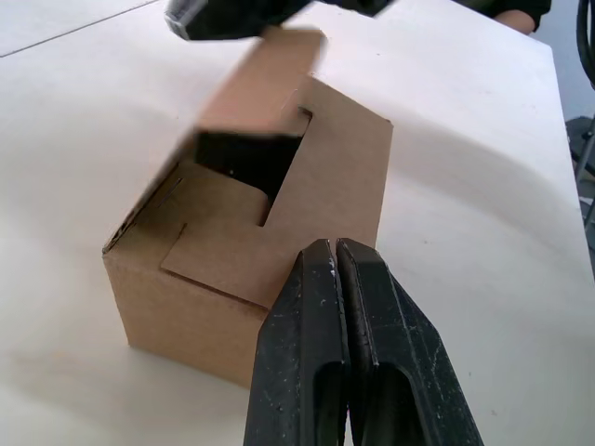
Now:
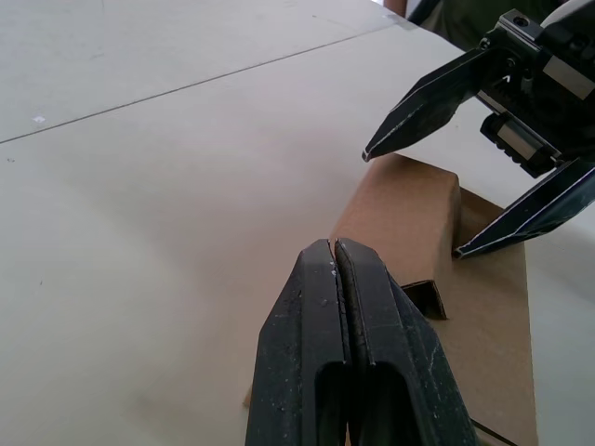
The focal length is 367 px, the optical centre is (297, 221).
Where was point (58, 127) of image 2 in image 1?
out of view
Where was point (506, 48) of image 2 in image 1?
out of view
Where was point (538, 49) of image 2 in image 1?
out of view
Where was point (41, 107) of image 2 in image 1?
out of view
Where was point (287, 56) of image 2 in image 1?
out of view
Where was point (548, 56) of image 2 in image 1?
out of view
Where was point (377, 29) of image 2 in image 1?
out of view
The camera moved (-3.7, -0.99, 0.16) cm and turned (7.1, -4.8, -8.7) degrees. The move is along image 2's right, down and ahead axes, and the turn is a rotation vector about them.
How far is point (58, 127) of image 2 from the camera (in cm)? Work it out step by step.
Match in image 1: out of view, so can't triangulate
Depth ~ 21.1 cm
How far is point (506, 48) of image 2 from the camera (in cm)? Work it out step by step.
Match in image 1: out of view, so can't triangulate
Depth ~ 14.7 cm
